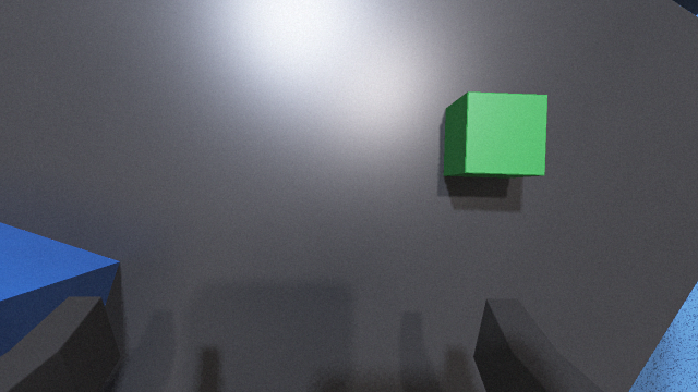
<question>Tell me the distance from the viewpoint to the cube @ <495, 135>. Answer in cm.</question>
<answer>14.5 centimetres</answer>
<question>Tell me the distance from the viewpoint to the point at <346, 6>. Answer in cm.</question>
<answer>17.2 centimetres</answer>
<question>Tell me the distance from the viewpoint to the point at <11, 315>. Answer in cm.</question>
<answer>11.6 centimetres</answer>
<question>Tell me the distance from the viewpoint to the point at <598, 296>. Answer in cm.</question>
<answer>17.8 centimetres</answer>
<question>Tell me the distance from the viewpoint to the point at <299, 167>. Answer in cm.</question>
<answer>17.3 centimetres</answer>
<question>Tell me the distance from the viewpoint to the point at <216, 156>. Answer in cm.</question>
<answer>17.1 centimetres</answer>
